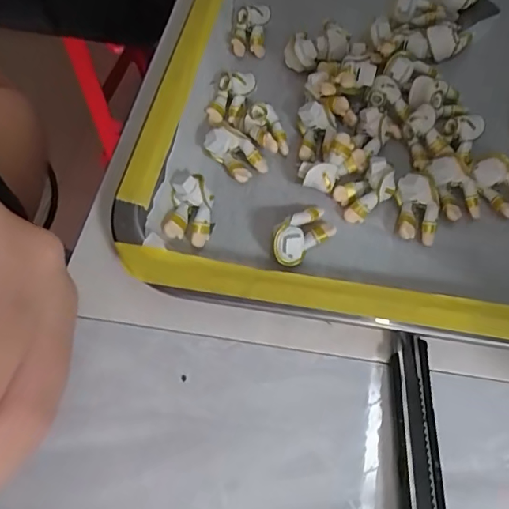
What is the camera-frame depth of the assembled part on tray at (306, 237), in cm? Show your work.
Edges: (273, 255), (323, 213)
True size parallel to the image plane ≈ 2.9 cm
Size in the image = √((323 − 273)² + (255 − 213)²) = 65 px
Focal length ≈ 470 px
Depth = focal length × true size ÷ size in the image = 470 × 2.9 ÷ 65 = 21.0 cm
